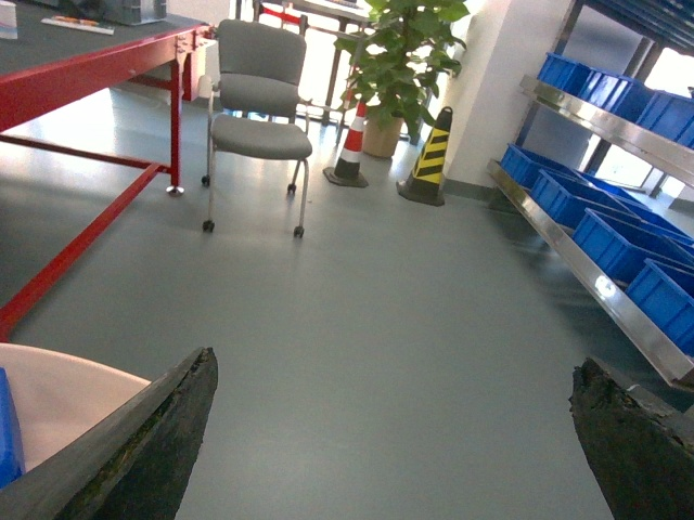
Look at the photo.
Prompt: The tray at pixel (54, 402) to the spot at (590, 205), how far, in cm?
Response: 244.4 cm

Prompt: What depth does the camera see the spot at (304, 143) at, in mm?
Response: 2104 mm

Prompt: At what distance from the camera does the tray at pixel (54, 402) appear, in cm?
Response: 24.7 cm

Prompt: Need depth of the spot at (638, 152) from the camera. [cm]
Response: 176.0 cm

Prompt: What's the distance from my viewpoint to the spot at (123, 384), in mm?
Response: 259 mm

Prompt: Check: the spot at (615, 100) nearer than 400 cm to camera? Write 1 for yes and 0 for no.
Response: 1

